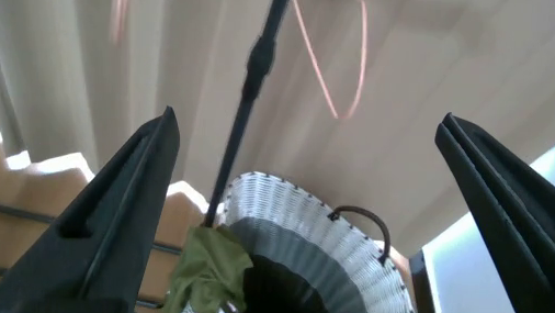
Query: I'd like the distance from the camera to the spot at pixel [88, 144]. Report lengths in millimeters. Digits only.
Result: 1018
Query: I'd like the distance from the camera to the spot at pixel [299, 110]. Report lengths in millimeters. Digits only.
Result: 902
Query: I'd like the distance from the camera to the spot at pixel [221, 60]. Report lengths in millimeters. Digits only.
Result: 787
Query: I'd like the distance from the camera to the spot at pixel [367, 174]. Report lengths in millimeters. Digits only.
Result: 1073
